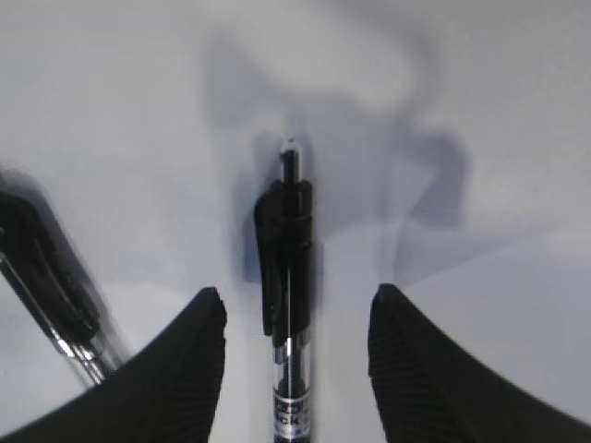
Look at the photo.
The lateral move that lines the hand up with the black pen seen at (283, 208) is 2 millimeters left.
The gap from the gripper tips to the dark pen seen at (33, 267) is around 74 millimeters.
The z-distance from the camera to the black pen seen at (283, 208) is 120 millimeters.
To be aimed dead at the black pen seen at (283, 208), I should move in my camera view up.
